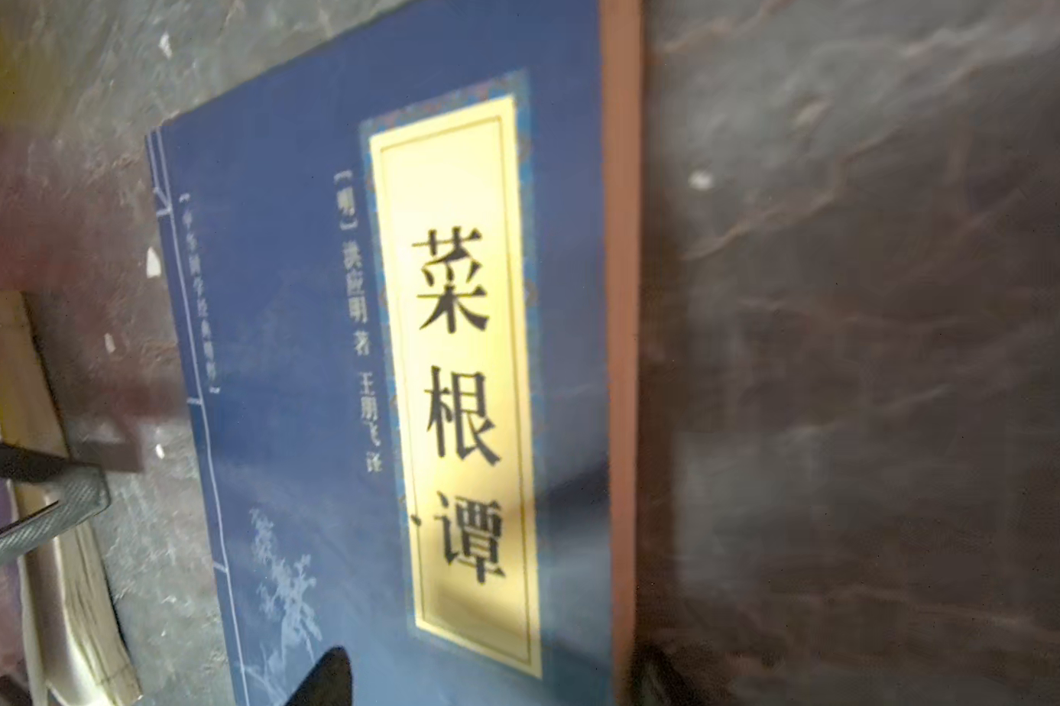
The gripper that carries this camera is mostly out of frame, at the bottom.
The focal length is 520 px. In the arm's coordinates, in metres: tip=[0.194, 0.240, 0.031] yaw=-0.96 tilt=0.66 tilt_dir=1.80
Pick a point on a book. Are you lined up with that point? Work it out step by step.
Book: at (397, 199)
Where the gripper would land if it went straight down: (493, 665)
Error right in the picture ≈ -0.020 m
Error up in the picture ≈ 0.080 m
Picture right, in the arm's axes = (cos(yaw), sin(yaw)) = (cos(-0.96), sin(-0.96)) = (0.574, -0.819)
Picture up, in the arm's axes = (-sin(yaw), cos(yaw)) = (0.819, 0.574)
Move = error right × picture right + error up × picture up = -0.020 × (0.574, -0.819) + 0.080 × (0.819, 0.574) = (0.054, 0.062) m
New position = tip + move = (0.194, 0.240) + (0.054, 0.062) = (0.248, 0.302) m
Length of the move = √(0.054² + 0.062²) = 0.082 m
Lined up (within 0.02 m)? 0.082 ≥ 0.02, so no
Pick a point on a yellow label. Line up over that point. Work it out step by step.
Yellow label: at (443, 163)
Where the gripper would land if it went straight down: (493, 665)
Error right in the picture ≈ -0.009 m
Error up in the picture ≈ 0.085 m
Picture right, in the arm's axes = (cos(yaw), sin(yaw)) = (cos(-0.96), sin(-0.96)) = (0.574, -0.819)
Picture up, in the arm's axes = (-sin(yaw), cos(yaw)) = (0.819, 0.574)
Move = error right × picture right + error up × picture up = -0.009 × (0.574, -0.819) + 0.085 × (0.819, 0.574) = (0.064, 0.056) m
New position = tip + move = (0.194, 0.240) + (0.064, 0.056) = (0.258, 0.296) m
Length of the move = √(0.064² + 0.056²) = 0.085 m
Already lined up (within 0.02 m)? 0.085 ≥ 0.02, so no
